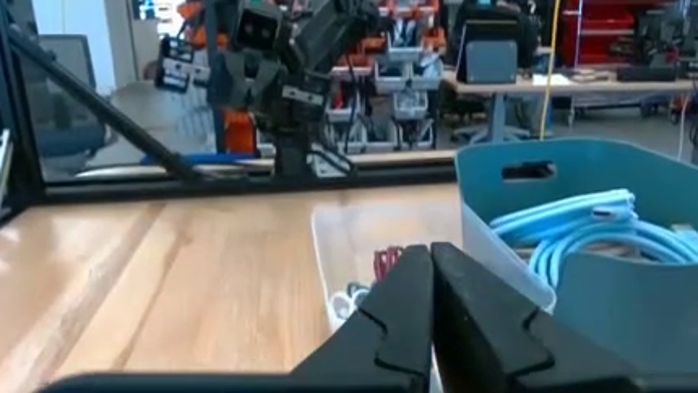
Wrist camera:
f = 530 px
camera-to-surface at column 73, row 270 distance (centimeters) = 55.9
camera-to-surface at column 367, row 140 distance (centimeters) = 232.5
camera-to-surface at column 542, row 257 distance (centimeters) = 39.6
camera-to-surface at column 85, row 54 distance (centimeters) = 306.2
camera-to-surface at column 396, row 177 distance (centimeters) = 77.6
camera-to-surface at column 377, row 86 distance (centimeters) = 225.8
